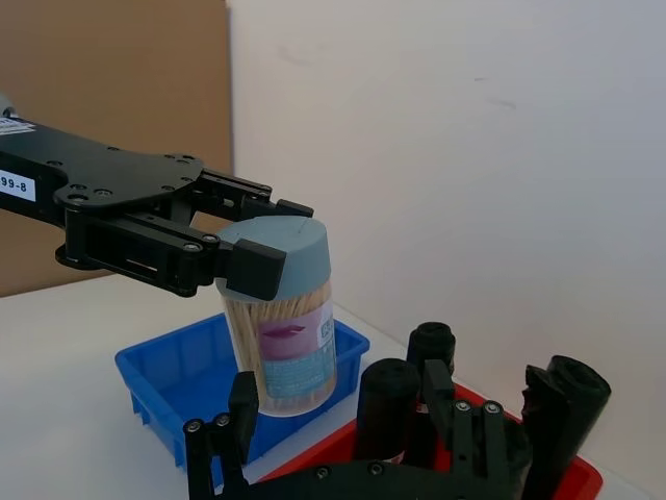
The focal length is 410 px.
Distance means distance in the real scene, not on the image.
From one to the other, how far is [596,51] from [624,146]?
3.49 inches

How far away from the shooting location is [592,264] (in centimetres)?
40.5

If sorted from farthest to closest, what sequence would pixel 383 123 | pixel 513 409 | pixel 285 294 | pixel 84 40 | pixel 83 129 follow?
pixel 83 129, pixel 84 40, pixel 383 123, pixel 513 409, pixel 285 294

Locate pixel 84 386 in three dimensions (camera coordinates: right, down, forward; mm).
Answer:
(-310, 172, 511)

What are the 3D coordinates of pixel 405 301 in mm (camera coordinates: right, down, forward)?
(111, 76, 615)

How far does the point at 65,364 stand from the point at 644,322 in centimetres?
68.3

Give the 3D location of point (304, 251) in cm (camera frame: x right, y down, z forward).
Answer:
(-1.1, 0.0, 16.2)

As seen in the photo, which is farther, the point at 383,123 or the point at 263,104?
the point at 263,104

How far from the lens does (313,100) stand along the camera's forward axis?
67.2cm

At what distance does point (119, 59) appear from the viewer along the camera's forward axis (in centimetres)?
71.2

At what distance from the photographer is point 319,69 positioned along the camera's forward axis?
645 mm

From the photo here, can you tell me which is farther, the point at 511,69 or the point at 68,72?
the point at 68,72

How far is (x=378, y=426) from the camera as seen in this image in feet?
0.98

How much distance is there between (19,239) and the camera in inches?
27.70

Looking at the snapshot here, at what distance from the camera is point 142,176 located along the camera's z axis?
17.1 centimetres

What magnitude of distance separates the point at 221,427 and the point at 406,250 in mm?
475

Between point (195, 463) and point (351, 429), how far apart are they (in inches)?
10.55

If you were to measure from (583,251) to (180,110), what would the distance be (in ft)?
2.42

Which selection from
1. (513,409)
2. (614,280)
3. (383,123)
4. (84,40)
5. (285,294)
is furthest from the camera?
(84,40)

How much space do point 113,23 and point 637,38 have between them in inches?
29.34

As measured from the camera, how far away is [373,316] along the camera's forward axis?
67.7cm

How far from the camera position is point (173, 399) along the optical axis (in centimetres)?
49.5

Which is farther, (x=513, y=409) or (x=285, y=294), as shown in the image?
(x=513, y=409)
